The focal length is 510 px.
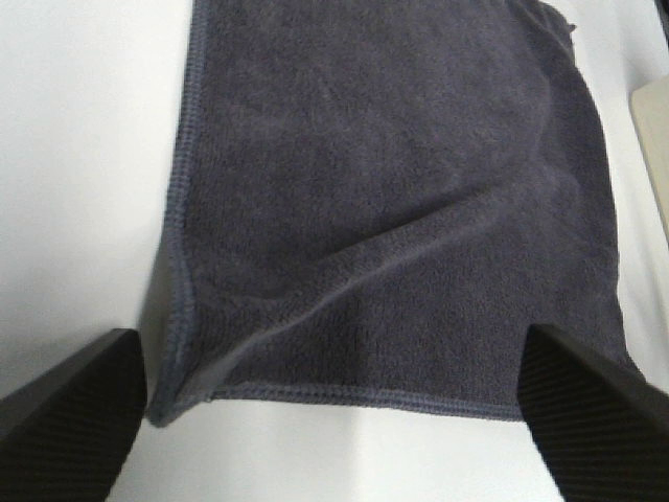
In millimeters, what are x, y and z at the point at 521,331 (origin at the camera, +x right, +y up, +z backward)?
(97, -53, -266)

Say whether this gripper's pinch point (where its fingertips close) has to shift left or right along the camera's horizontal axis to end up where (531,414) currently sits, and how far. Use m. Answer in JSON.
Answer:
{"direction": "right", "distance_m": 0.045}

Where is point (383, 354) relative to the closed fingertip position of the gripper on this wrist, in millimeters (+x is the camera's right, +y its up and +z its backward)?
(19, -16, -75)

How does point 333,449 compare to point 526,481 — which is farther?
point 526,481

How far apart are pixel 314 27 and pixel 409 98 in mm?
60

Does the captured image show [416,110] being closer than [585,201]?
Yes

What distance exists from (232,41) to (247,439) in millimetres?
136

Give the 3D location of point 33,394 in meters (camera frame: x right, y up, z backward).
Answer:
(-0.050, -0.028, -0.087)

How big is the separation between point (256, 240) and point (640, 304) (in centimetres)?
35.2

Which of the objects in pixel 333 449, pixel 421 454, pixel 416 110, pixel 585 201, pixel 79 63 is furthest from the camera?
pixel 585 201

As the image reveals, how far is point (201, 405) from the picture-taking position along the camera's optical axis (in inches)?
5.78

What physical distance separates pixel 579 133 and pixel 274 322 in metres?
0.319

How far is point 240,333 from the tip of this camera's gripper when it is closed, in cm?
3.2

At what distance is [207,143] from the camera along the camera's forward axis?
16.8 cm

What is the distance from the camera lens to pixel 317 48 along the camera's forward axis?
0.716 ft

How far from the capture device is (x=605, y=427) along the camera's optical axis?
0.294ft

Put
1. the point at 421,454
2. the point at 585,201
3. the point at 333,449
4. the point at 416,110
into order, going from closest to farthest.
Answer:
the point at 333,449 < the point at 421,454 < the point at 416,110 < the point at 585,201

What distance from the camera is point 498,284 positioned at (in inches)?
10.35

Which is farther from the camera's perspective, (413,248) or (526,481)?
(526,481)

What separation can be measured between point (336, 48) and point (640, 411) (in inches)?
7.30

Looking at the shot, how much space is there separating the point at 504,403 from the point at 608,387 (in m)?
0.162

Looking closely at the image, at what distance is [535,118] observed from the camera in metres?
0.340

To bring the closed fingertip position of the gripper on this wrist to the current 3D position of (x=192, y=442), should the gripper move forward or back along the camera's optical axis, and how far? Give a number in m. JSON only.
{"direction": "forward", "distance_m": 0.021}

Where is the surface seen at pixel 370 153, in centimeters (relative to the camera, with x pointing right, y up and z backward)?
(1.6, 3.2, -22.2)

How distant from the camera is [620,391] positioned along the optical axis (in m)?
0.088

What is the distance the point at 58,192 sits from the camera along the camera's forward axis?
0.135 metres

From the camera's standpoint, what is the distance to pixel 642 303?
1.319 feet
